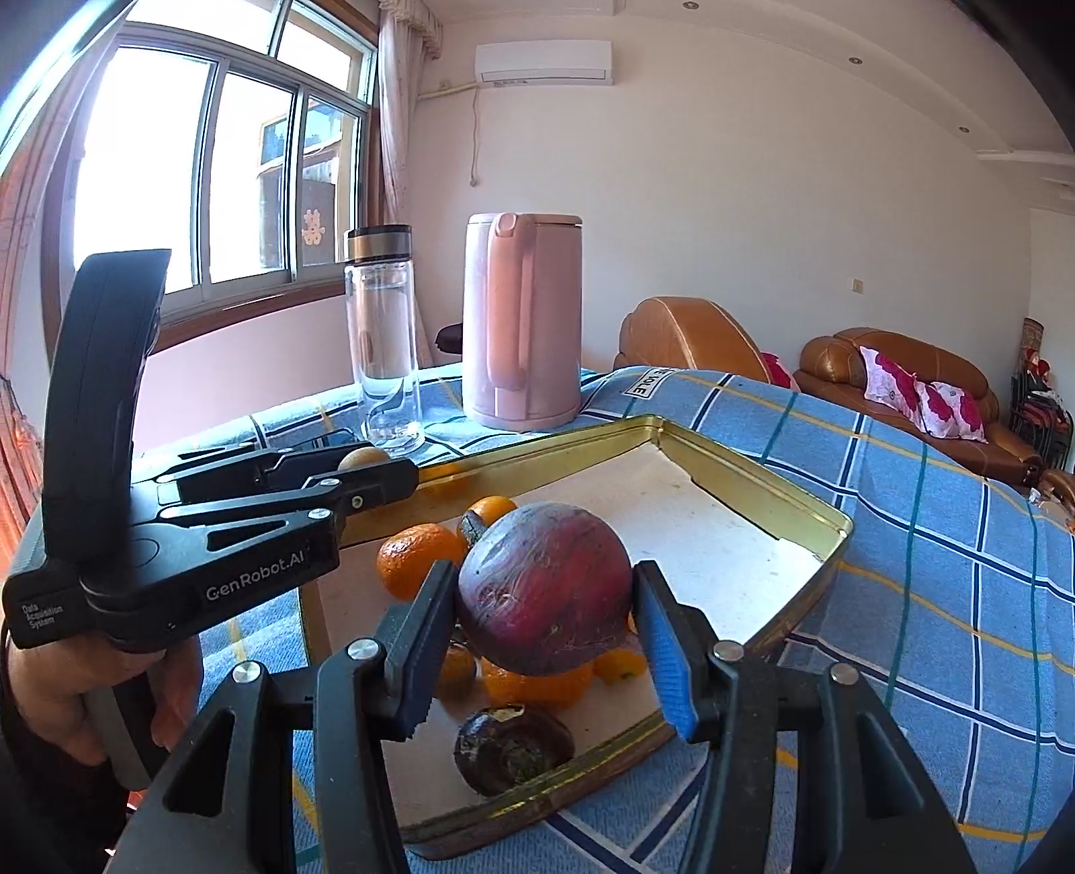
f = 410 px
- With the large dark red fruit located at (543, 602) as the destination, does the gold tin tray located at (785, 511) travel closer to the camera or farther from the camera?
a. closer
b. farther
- a
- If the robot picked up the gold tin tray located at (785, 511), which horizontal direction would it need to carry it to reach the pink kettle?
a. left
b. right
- a
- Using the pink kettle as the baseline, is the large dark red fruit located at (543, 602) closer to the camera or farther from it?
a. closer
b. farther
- a
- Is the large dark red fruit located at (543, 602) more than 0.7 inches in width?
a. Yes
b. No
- a
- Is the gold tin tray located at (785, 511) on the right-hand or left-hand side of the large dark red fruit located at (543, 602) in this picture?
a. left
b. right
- b
